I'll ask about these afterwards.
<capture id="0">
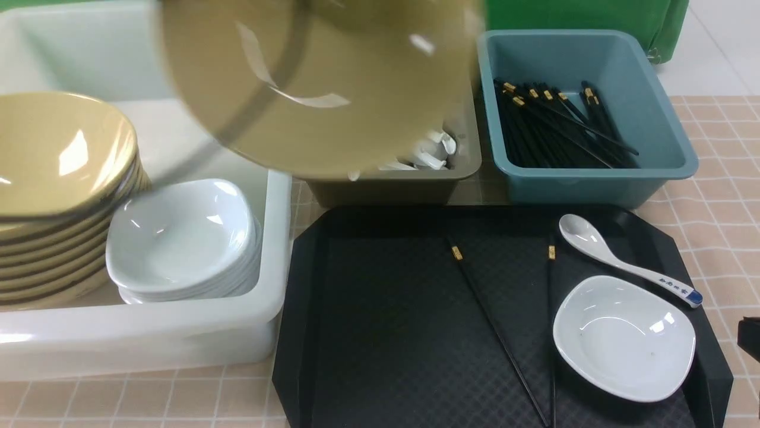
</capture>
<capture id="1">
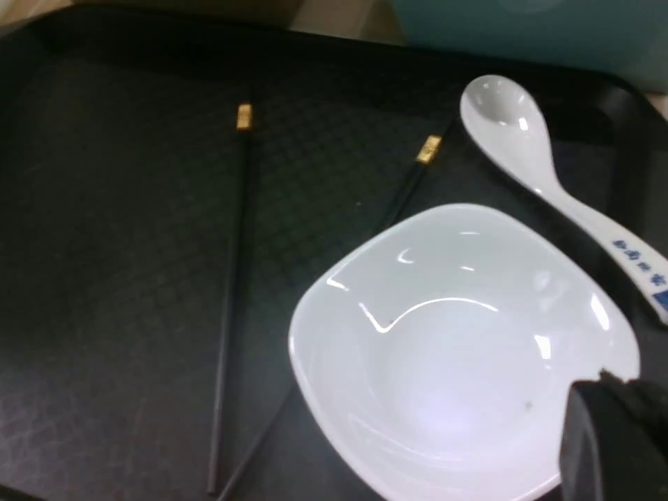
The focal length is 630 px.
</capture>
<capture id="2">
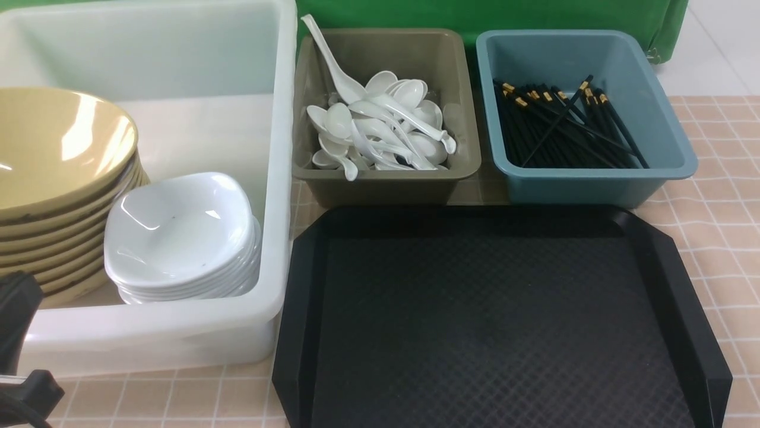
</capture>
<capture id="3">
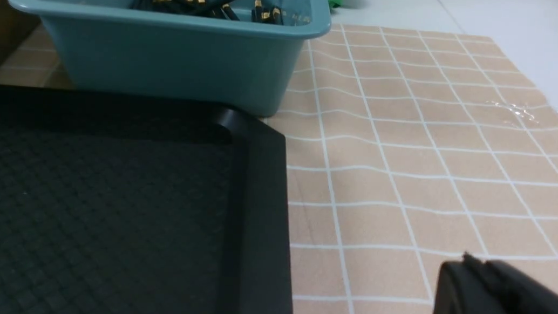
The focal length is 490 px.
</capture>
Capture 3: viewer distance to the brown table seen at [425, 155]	401mm
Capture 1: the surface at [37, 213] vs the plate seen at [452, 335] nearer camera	the plate seen at [452, 335]
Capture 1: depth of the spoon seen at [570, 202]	293mm
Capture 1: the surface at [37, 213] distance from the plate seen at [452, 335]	229mm
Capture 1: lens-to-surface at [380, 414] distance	256mm
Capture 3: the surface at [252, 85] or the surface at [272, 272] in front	the surface at [272, 272]
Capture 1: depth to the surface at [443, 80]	362mm
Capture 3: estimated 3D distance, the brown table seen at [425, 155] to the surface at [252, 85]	152mm
